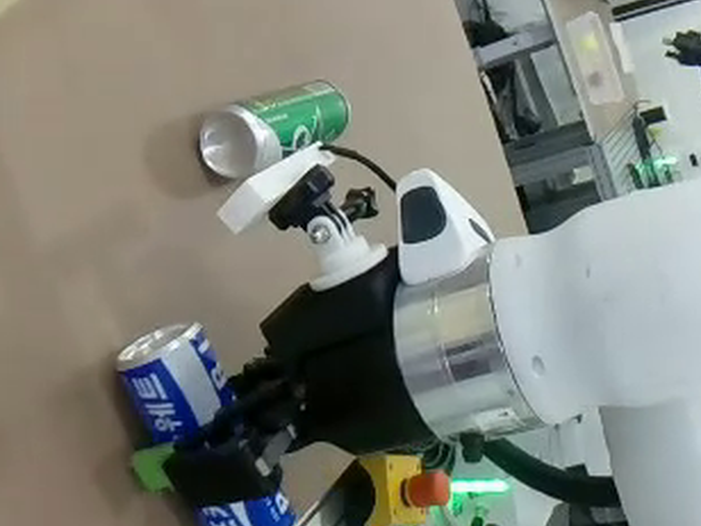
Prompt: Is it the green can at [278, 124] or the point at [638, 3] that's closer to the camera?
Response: The green can at [278, 124] is in front.

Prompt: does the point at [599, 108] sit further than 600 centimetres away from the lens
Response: no

